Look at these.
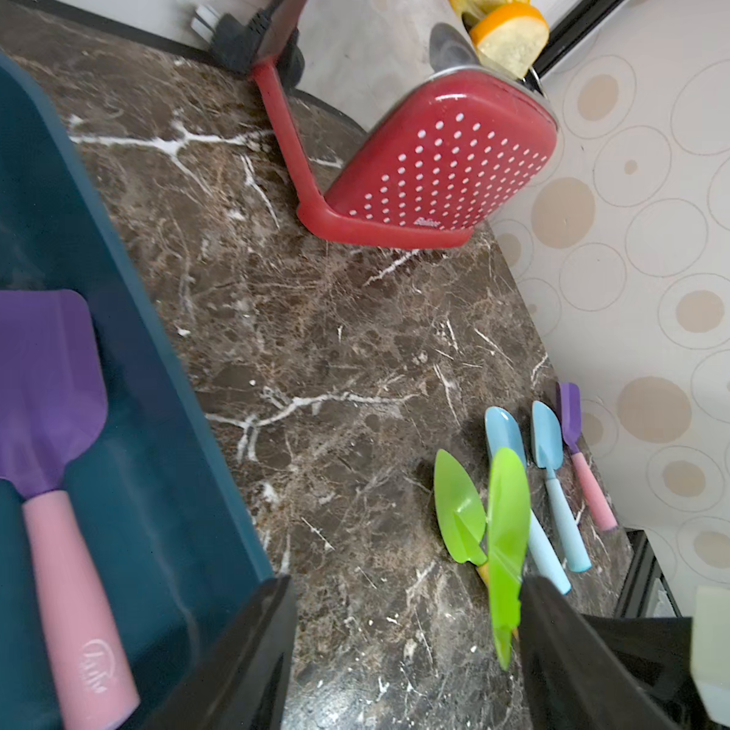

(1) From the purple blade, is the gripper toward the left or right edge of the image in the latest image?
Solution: right
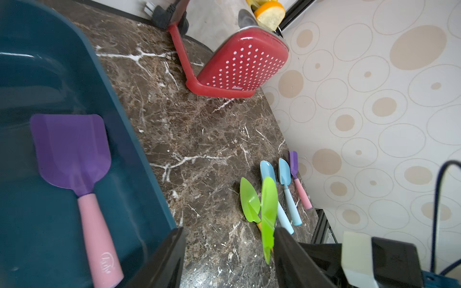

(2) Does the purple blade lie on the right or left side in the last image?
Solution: left
